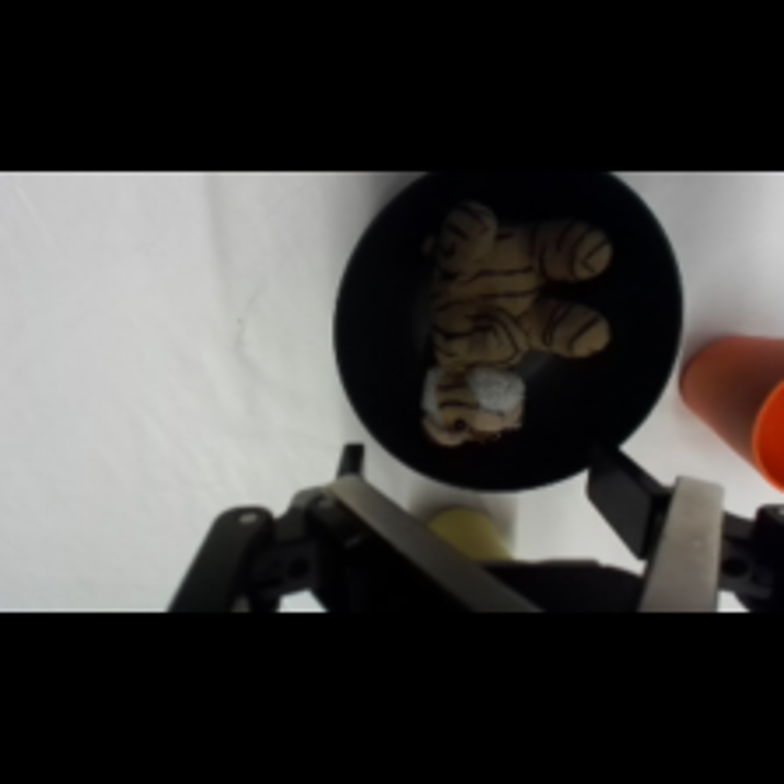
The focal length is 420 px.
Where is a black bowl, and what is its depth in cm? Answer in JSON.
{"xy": [369, 351], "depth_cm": 24.8}
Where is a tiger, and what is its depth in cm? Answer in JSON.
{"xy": [498, 323], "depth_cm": 23.4}
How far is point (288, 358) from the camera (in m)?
0.287
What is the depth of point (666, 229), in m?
0.252
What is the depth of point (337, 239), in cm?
26.2
